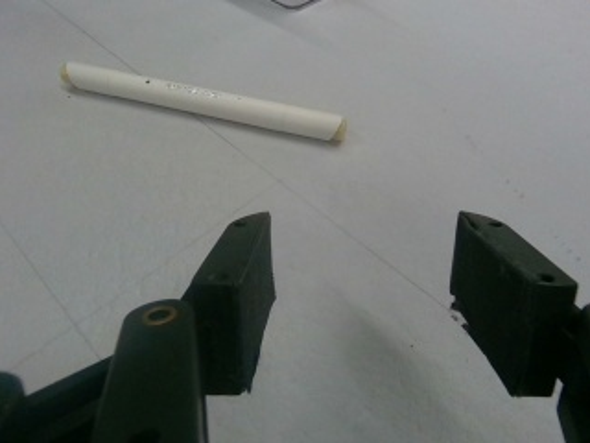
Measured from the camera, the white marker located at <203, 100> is 0.195 m away.
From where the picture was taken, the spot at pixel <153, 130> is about 0.196 m away.
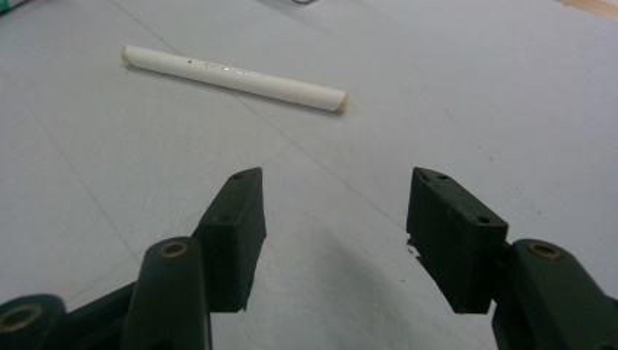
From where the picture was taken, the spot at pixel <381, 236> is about 0.142 m away.
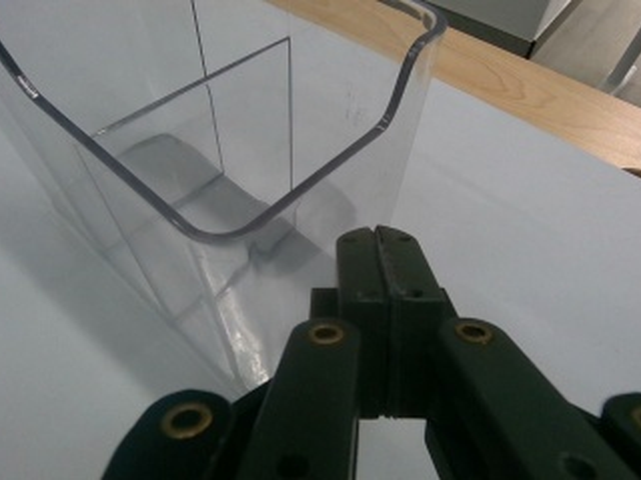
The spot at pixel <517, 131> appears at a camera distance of 0.220 m.
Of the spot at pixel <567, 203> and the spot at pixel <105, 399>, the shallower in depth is the spot at pixel <105, 399>.
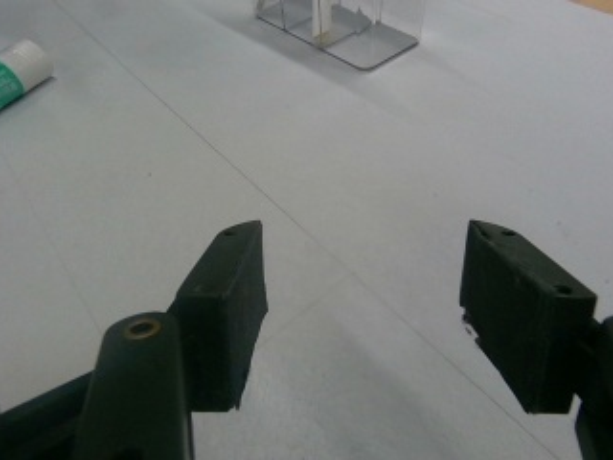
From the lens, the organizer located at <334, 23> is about 0.271 m away.
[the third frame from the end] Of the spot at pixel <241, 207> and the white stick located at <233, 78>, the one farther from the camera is the white stick located at <233, 78>.
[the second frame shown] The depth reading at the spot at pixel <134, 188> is 0.151 m.
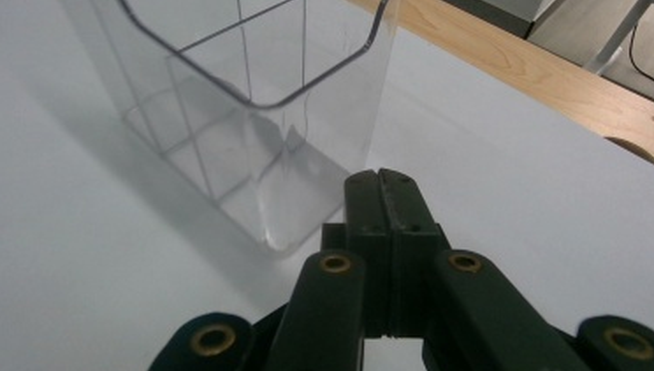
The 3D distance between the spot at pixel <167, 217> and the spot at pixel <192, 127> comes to 0.057 m.
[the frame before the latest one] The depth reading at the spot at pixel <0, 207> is 0.216 m.
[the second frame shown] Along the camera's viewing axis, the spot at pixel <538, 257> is 0.063 m out.
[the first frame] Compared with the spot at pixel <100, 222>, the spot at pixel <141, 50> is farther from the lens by 0.075 m.
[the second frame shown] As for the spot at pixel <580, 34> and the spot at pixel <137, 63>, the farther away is the spot at pixel <580, 34>.
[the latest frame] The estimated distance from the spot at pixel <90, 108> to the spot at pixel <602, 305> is 0.269 m.
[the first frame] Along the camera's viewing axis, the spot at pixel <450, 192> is 0.173 m out.
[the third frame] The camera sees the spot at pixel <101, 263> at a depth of 0.161 m.
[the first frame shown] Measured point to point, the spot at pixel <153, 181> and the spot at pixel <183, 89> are 0.051 m apart.
